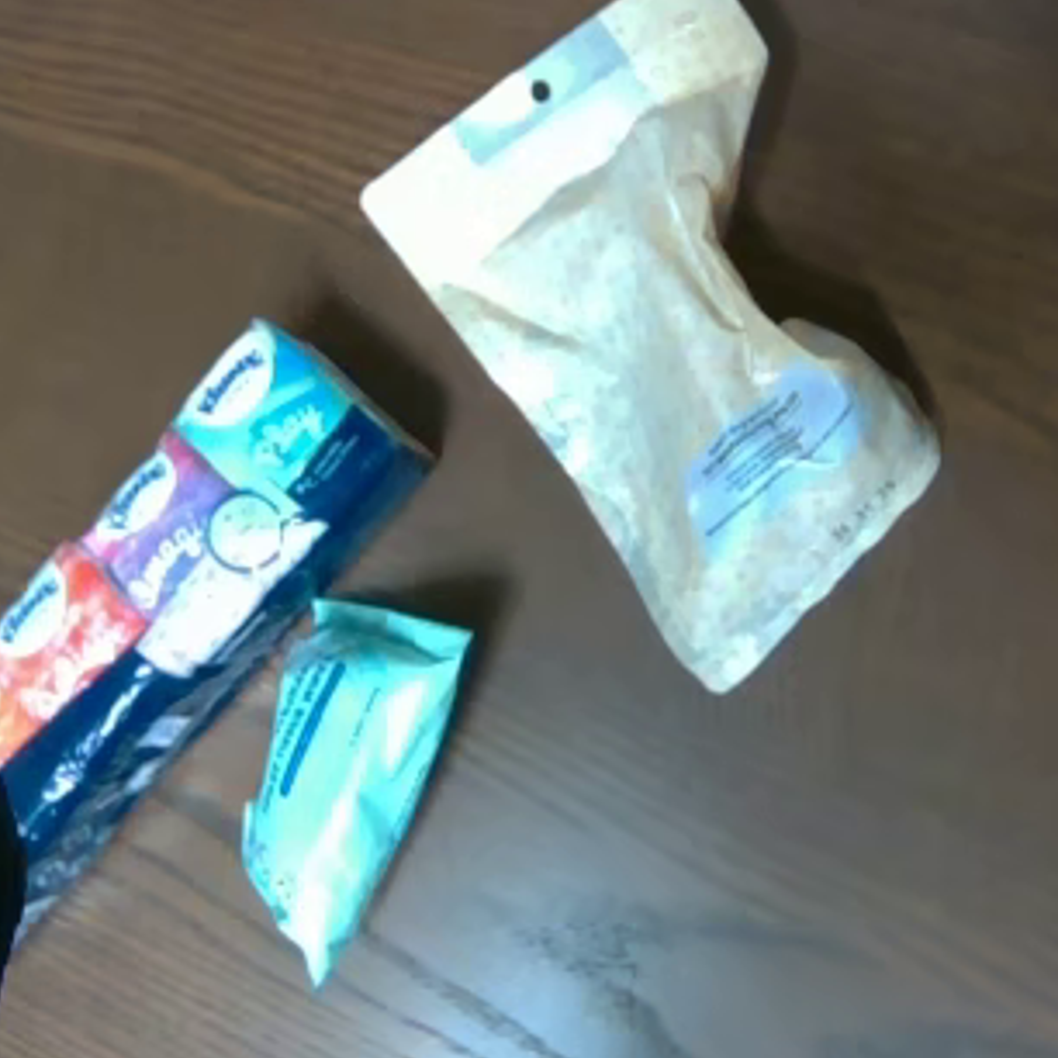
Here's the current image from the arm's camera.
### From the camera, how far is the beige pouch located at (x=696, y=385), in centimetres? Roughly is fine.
37 centimetres.

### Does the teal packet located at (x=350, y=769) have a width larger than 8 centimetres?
No.

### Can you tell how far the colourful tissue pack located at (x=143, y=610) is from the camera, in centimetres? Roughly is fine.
39 centimetres.

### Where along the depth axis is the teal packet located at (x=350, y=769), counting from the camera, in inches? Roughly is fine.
15 inches.

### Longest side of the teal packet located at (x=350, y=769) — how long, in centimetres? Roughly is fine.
12 centimetres.

